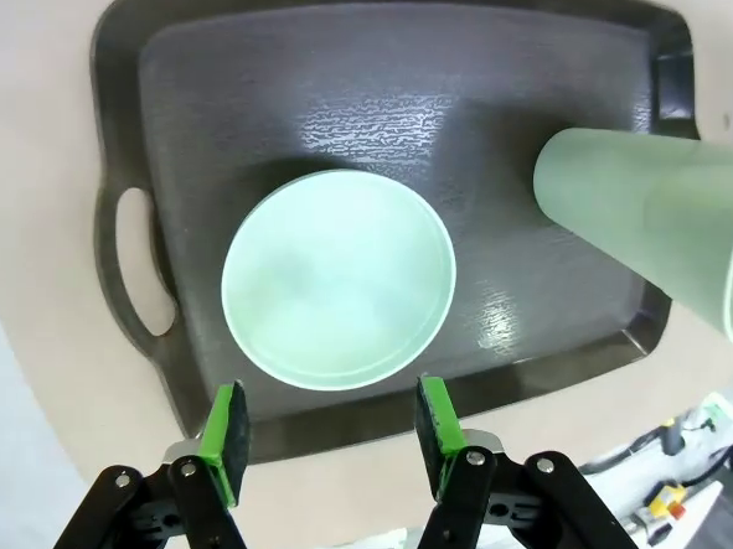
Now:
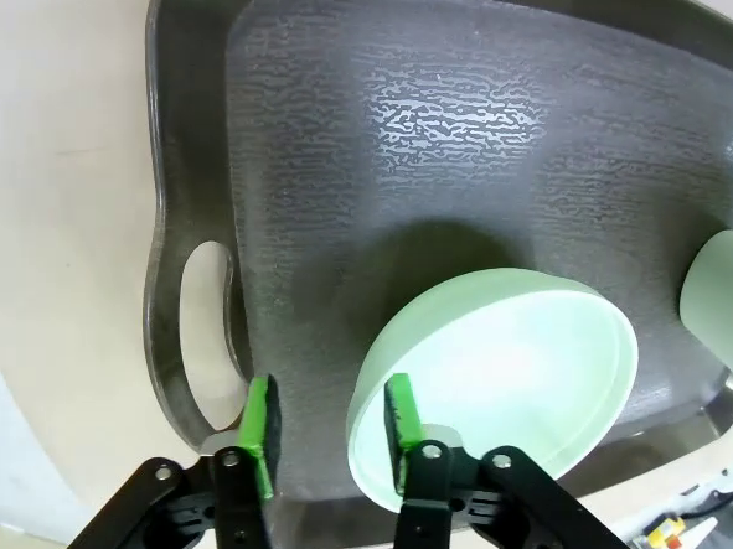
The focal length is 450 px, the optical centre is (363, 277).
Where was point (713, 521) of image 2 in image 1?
[718, 485]
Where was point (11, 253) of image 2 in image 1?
[12, 220]
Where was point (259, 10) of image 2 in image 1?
[156, 42]
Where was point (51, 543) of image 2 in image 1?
out of view
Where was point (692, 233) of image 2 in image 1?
[526, 149]
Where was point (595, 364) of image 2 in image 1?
[425, 246]
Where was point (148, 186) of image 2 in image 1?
[99, 160]
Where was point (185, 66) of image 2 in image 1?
[113, 79]
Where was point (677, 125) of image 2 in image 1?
[479, 62]
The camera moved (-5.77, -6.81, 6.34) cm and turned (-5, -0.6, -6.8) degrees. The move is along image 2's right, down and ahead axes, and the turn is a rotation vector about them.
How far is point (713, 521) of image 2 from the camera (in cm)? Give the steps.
Same point in image 1: (718, 485)
Lens distortion: too large to triangulate
Depth by eye ≈ 80.4 cm
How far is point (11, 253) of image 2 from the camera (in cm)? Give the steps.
Same point in image 1: (12, 220)
Lens distortion: too large to triangulate
Depth by eye ≈ 14.7 cm
